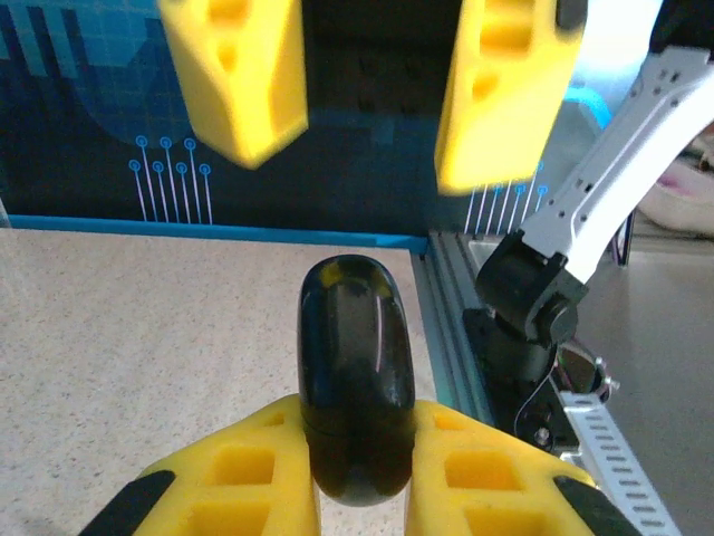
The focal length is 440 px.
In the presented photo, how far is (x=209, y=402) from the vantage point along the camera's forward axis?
412 millimetres

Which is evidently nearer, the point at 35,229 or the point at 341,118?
the point at 341,118

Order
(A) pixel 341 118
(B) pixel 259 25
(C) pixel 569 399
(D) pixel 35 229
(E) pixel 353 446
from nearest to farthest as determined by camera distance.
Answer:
(E) pixel 353 446 → (B) pixel 259 25 → (C) pixel 569 399 → (A) pixel 341 118 → (D) pixel 35 229

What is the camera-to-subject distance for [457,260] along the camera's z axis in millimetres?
661

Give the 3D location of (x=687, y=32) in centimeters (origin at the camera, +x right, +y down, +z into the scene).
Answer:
(26.3, -18.6, 34.3)

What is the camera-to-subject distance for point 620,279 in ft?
2.109

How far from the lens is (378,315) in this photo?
72mm

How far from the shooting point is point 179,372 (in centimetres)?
44.2

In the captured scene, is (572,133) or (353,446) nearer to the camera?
(353,446)

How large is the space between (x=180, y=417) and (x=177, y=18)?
1.249ft

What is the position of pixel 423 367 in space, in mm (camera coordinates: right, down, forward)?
(72, 108, 467)

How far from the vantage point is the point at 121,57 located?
23.46 inches

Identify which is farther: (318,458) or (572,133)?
(572,133)

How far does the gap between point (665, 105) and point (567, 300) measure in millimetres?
170

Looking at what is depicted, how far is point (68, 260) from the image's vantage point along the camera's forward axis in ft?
1.973

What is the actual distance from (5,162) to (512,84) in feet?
2.758

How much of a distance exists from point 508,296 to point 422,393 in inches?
5.24

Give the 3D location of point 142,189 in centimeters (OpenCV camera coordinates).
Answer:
(-34.7, -12.6, 69.9)

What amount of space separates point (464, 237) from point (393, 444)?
67.9 centimetres

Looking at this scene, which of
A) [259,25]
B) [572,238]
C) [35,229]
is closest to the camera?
[259,25]

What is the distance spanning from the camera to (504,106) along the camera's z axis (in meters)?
0.082

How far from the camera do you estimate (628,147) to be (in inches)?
13.70

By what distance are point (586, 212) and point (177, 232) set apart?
23.51 inches
